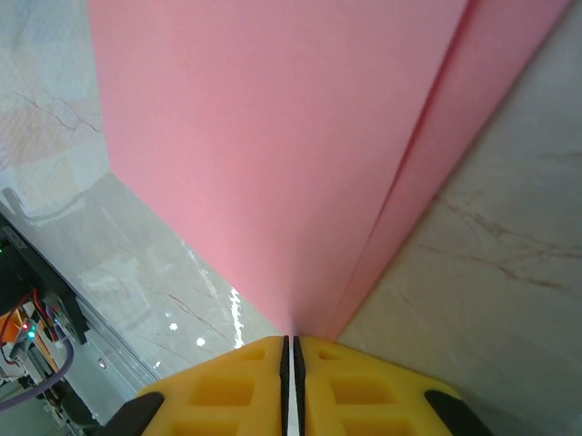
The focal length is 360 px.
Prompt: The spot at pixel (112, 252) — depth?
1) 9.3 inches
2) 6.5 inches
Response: 2

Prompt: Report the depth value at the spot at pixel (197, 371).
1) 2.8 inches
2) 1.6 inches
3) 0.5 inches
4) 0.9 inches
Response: 1

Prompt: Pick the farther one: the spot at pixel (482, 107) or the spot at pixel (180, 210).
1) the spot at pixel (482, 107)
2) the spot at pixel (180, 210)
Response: 2

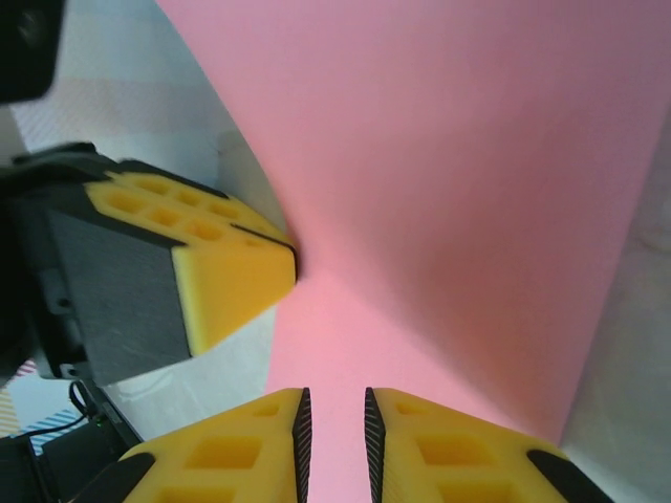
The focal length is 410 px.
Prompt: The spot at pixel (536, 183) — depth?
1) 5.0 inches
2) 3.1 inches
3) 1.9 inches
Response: 2

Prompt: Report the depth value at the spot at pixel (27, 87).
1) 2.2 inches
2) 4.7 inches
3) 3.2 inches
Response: 2

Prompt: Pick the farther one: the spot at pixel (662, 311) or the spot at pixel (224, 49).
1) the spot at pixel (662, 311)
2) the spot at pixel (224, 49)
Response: 2

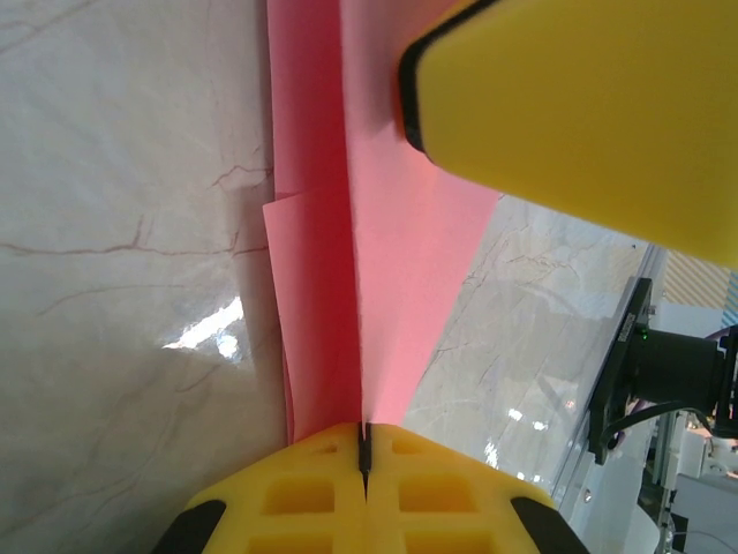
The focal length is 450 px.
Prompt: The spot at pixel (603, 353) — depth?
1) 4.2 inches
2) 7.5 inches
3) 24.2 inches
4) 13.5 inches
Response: 4

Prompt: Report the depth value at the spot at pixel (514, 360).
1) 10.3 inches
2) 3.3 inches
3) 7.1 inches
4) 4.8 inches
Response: 3

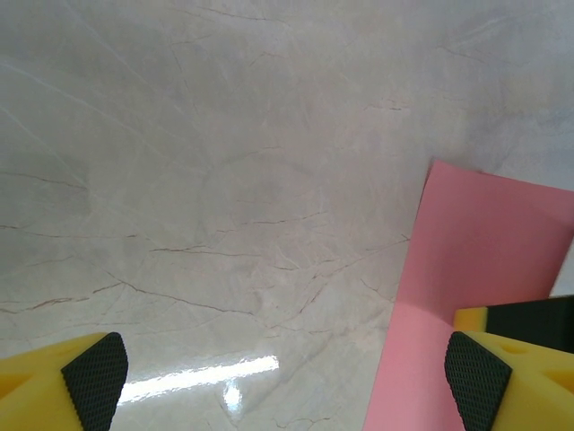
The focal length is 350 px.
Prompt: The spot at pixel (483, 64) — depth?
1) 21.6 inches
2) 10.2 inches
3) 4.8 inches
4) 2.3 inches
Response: 2

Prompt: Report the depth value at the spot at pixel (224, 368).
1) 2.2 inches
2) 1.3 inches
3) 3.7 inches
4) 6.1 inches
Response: 4

